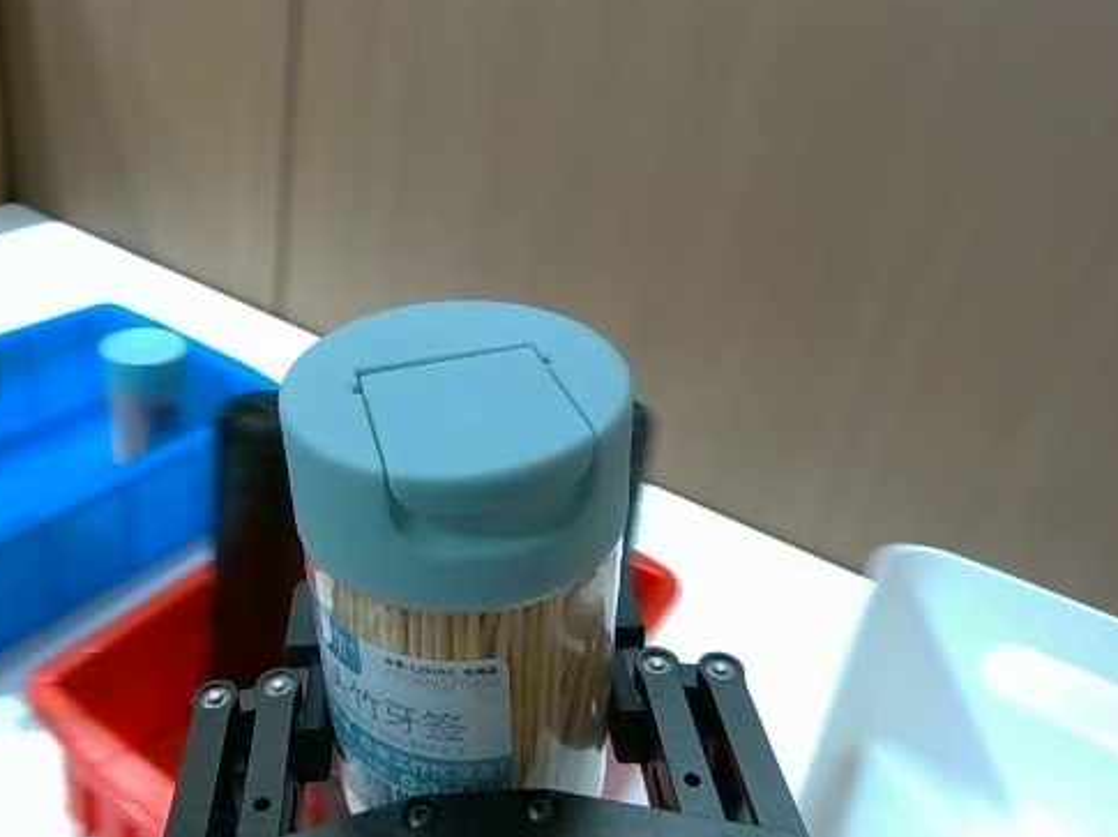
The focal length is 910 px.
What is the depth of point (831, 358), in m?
0.550
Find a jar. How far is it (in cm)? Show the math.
Location: (457, 430)
Edge pixels: (308, 561), (621, 542)
Span in the image = sqrt((621 - 308)^2 + (561 - 542)^2) = 314 px
Actual span ≈ 4.1 cm
Depth = focal length * actual span / span in the image = 910 * 4.1 / 314 = 11.9 cm
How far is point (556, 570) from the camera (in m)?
0.112
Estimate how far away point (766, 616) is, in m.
0.533
